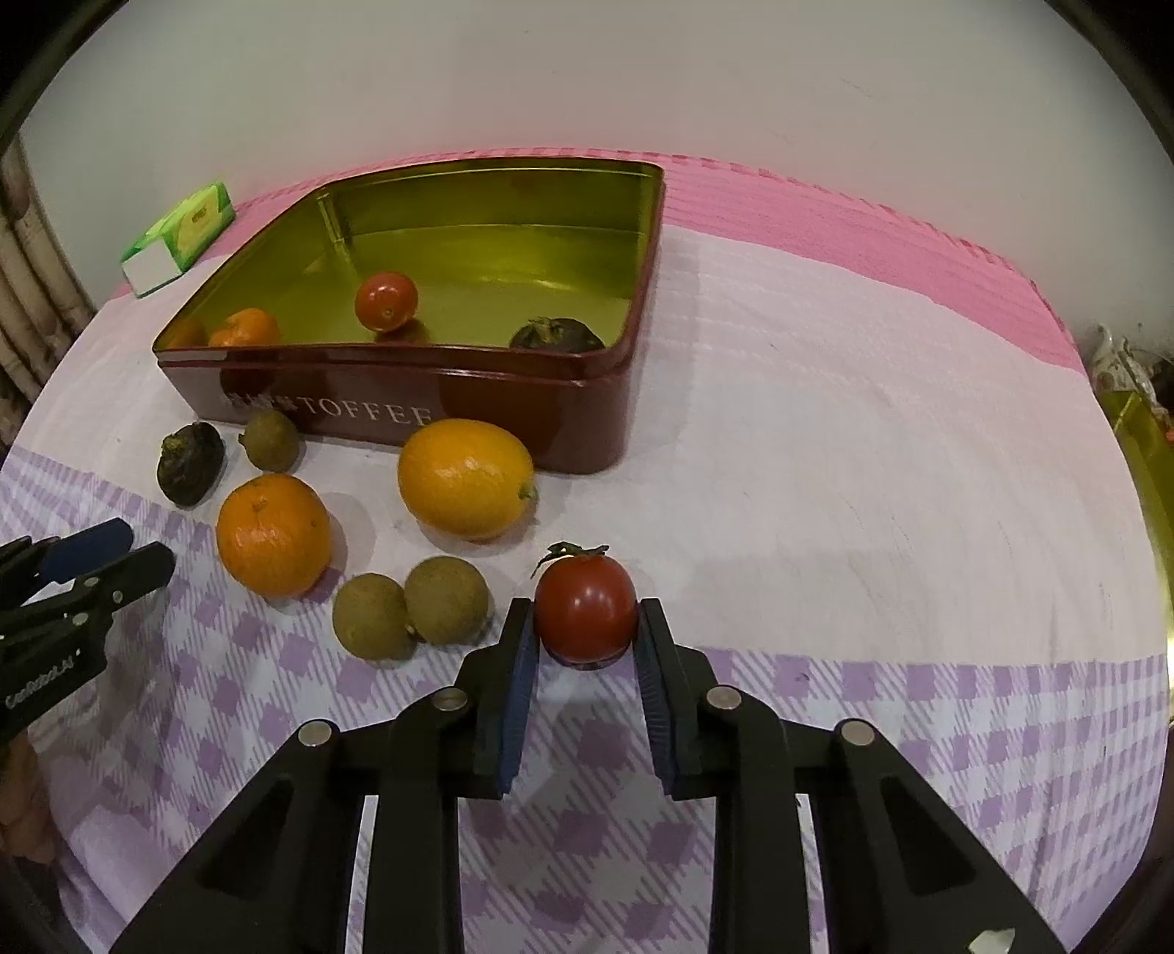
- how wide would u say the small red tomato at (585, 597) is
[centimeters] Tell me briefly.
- Approximately 2.6 cm.
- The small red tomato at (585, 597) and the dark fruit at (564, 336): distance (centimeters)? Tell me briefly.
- Around 9.6 cm.
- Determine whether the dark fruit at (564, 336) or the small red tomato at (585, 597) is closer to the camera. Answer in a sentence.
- That's the small red tomato.
